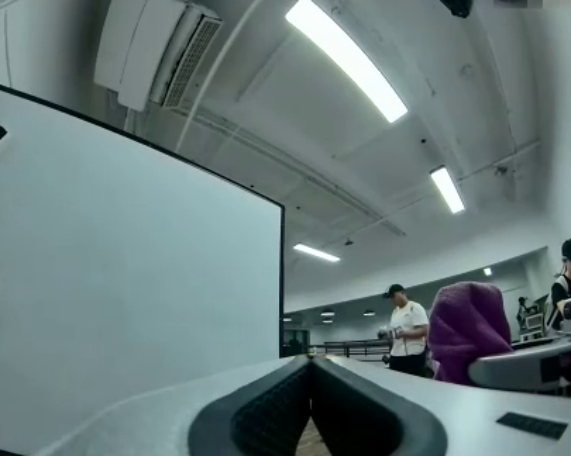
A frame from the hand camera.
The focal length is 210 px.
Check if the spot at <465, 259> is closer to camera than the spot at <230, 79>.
No.

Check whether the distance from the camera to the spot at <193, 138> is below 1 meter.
No.

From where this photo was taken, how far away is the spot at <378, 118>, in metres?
Approximately 2.24 meters.

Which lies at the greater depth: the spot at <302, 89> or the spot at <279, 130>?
The spot at <279, 130>.

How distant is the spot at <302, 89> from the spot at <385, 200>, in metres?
Approximately 2.38 meters.

